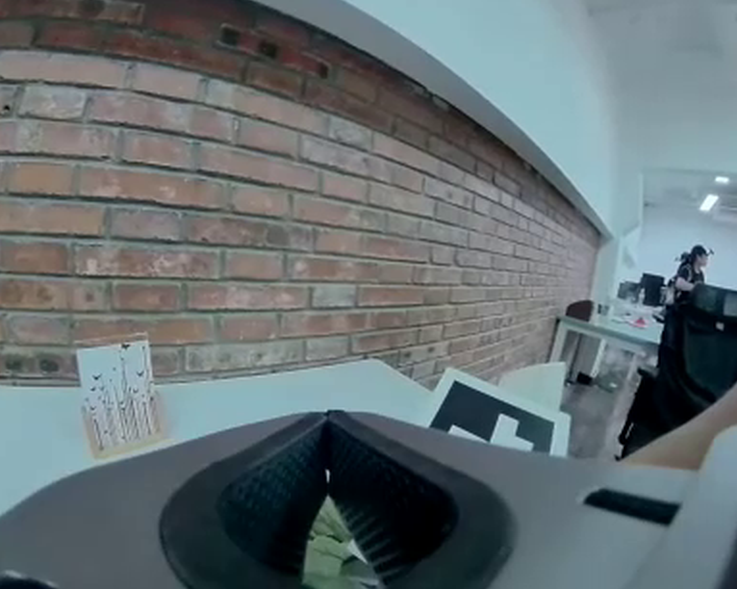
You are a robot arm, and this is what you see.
- pixel 126,178 observed depth (centimetres): 32
- point-to-point distance pixel 553,60–the plant near 331,549 (centimetres): 148
- lens-to-plant near 331,549 distance (centimetres): 18
